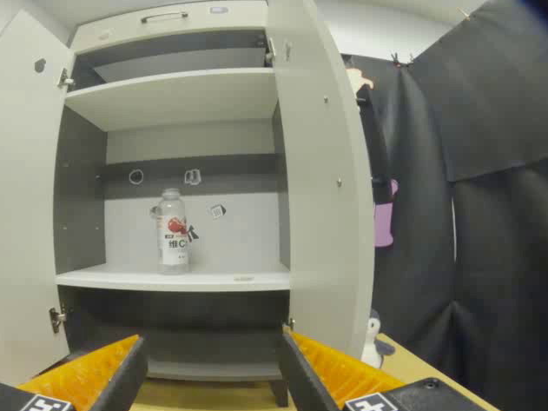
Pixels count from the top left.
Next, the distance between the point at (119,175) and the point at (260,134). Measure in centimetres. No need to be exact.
42
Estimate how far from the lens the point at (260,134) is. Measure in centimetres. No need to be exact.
76
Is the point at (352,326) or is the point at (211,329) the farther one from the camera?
point at (211,329)
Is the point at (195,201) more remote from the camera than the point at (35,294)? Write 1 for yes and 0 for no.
1
